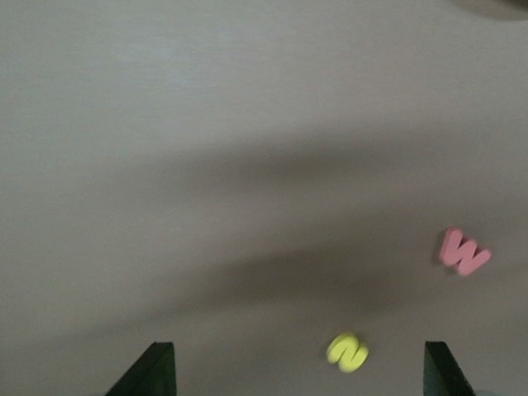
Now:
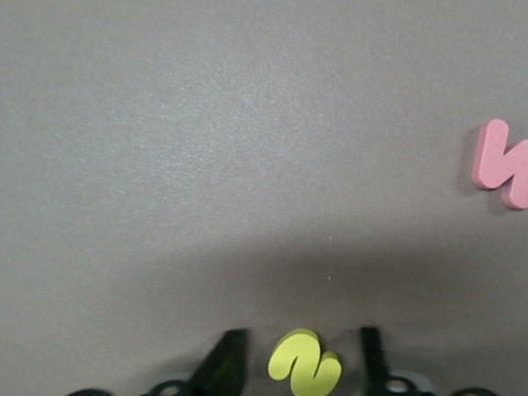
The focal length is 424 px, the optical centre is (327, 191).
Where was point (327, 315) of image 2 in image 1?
[356, 327]
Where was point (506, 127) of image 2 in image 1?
[461, 234]
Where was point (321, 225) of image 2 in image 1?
[356, 282]
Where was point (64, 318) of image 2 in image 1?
[215, 331]
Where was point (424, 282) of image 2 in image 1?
[408, 310]
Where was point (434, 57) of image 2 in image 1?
[426, 191]
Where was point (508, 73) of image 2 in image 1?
[466, 200]
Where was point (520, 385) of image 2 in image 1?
[451, 358]
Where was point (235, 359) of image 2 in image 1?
on the gripper
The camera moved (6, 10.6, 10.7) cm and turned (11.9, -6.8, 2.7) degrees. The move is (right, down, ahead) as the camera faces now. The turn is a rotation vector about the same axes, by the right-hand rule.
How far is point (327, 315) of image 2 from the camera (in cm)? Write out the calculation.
Match in image 1: (356, 327)
Lens distortion: small
Corrected for the turn = (356, 327) rotated by (-11.9, 6.8, -2.7) degrees = (422, 433)
Disparity in y = 433 − 315 = 118 px
Pixels from centre = 433 − 191 = 242 px
Depth = (focal length × move down − pixels from centre × move ahead) / disparity = (424 × 10.6 − 242 × 10.7) / 118 = (4494.4 − 2589.4) / 118 = 1905 / 118 = 16.1 cm
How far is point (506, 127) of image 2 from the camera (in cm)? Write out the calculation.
Match in image 1: (461, 234)
Lens distortion: small
Corrected for the turn = (461, 234) rotated by (-11.9, 6.8, -2.7) degrees = (531, 322)
Disparity in y = 322 − 127 = 195 px
Pixels from centre = 322 − 191 = 131 px
Depth = (focal length × move down − pixels from centre × move ahead) / disparity = (424 × 10.6 − 131 × 10.7) / 195 = (4494.4 − 1401.7) / 195 = 3092.7 / 195 = 15.9 cm
